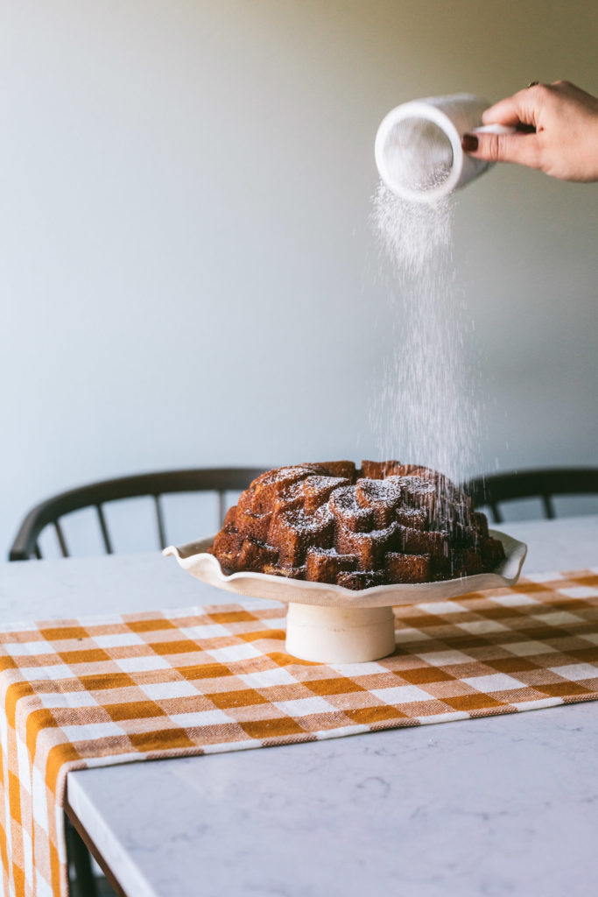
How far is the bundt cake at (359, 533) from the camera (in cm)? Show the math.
Edge pixels: (211, 548), (503, 548)
True span: about 33.3 cm
Apparent span = 503 - 211 = 292 px
Focal length: about 930 px
Depth = focal length * true span / apparent span = 930 * 33.3 / 292 = 106.1 cm
